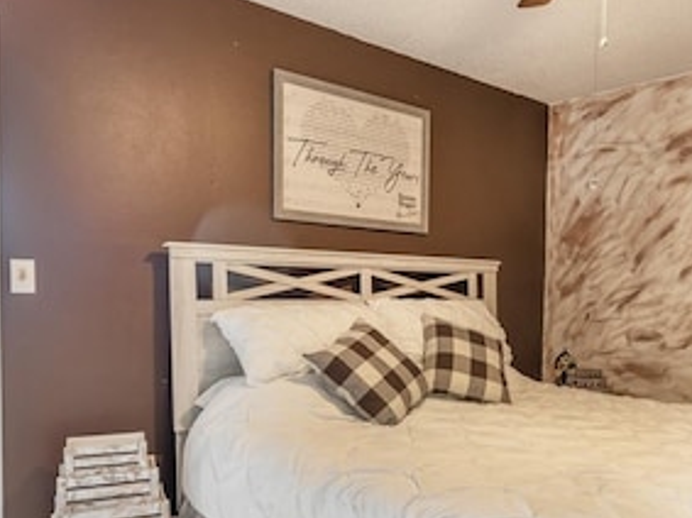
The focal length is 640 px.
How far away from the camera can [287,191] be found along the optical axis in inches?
125

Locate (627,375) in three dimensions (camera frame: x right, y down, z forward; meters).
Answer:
(1.77, 0.73, 3.74)

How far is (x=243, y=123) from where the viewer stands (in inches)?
122

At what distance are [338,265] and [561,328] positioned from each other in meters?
1.83

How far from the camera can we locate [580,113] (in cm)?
417

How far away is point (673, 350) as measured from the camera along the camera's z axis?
352 cm

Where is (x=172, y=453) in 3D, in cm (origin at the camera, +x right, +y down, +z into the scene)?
(-71, 84, 277)

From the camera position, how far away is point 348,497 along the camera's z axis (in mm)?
1576

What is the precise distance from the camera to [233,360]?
2.82 m

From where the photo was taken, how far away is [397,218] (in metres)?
3.54

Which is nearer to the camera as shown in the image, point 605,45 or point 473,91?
point 605,45

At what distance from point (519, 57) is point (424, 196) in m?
0.91

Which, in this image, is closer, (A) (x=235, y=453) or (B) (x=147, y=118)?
(A) (x=235, y=453)

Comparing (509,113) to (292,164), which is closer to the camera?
(292,164)

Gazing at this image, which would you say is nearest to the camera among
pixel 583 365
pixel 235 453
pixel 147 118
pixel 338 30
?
pixel 235 453

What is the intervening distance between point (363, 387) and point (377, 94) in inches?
69.3

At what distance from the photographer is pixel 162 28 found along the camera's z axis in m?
2.92

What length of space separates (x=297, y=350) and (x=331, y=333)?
0.63 feet

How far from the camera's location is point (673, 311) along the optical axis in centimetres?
354

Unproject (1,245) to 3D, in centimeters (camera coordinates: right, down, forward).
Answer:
(-118, -2, 251)

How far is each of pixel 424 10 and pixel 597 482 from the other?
235cm

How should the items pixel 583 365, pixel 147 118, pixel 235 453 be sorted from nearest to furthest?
pixel 235 453, pixel 147 118, pixel 583 365

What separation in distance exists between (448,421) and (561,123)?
275 cm
